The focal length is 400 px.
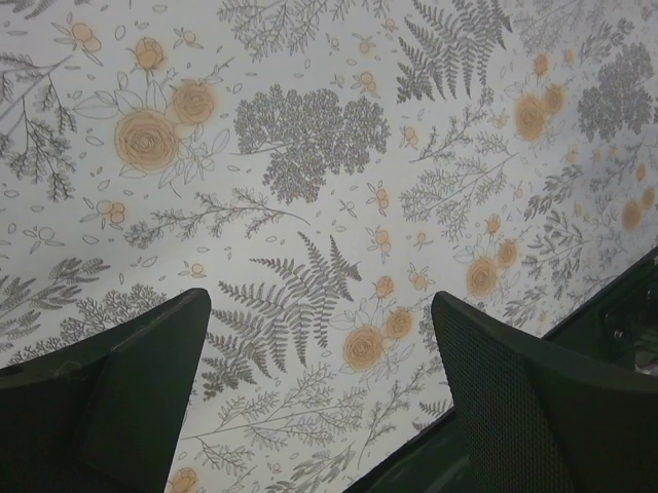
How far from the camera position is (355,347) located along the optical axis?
1.152ft

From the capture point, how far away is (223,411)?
1.007ft

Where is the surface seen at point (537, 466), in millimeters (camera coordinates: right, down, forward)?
(42, 42, 77)

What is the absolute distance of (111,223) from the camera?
26.2 centimetres

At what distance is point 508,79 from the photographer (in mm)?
394

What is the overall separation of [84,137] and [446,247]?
12.05 inches

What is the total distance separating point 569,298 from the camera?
1.539 feet

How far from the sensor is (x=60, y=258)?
0.252 m

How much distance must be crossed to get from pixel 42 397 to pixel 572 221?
0.519 meters

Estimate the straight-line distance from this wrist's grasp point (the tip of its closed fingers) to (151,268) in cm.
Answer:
17.0

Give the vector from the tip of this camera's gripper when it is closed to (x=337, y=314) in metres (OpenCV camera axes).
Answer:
(0.016, 0.036, 0.191)

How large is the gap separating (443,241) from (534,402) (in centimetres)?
31.4

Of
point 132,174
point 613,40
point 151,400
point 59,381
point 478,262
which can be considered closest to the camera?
point 59,381

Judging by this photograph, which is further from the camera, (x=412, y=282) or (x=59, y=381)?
(x=412, y=282)

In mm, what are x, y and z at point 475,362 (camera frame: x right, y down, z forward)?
(41, 30, 107)

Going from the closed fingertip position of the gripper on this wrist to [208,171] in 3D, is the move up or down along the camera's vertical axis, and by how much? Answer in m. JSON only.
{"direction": "up", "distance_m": 0.074}

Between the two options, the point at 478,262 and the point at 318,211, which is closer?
the point at 318,211

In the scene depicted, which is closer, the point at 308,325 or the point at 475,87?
the point at 308,325

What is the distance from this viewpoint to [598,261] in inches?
19.14

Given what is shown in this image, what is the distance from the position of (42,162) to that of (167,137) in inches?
2.96

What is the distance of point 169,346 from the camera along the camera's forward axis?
11.3 centimetres

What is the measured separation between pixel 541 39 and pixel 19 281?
0.501m

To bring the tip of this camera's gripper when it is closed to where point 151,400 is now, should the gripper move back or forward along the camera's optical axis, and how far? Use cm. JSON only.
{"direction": "back", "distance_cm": 4.7}

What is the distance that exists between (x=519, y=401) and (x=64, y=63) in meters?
0.292

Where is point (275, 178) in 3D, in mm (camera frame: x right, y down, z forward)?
(-35, -54, 305)

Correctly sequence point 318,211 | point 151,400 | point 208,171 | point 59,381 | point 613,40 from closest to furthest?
point 59,381 → point 151,400 → point 208,171 → point 318,211 → point 613,40

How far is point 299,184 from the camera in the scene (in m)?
0.314
